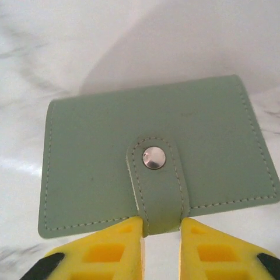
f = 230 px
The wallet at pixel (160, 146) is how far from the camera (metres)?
0.105 metres
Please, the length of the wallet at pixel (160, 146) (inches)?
4.1 inches
